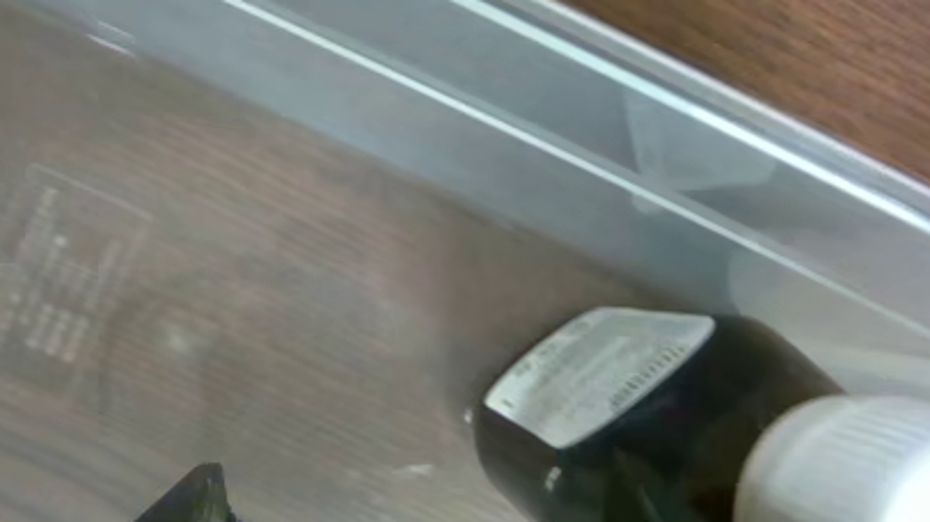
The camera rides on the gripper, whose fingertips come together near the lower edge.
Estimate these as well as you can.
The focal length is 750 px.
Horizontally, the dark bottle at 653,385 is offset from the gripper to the right.
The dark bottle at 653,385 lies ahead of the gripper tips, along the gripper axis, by 1 inch.
